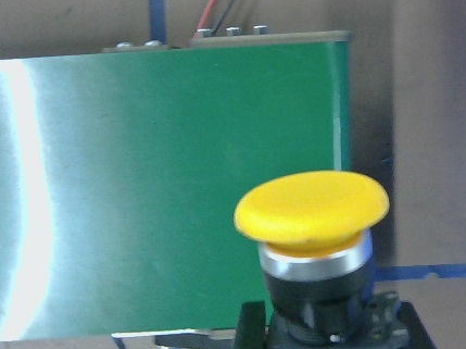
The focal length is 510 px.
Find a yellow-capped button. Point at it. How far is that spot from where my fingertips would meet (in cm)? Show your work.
Where the fingertips would meet: at (326, 332), depth ≈ 16.0 cm
Yellow-capped button: at (310, 214), depth ≈ 14.1 cm
Forward = object depth − fingertip depth = 14.1 − 16.0 = -1.9 cm
Right of the fingertips ≈ -0.6 cm
Down from the fingertips ≈ -4.0 cm
Straight-line distance = √(forward² + right² + down²) = √((-1.9)² + (-0.6)² + (-4.0)²) = 4.5 cm
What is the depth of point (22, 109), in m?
0.26
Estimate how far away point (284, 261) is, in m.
0.14
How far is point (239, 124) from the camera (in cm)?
26.1
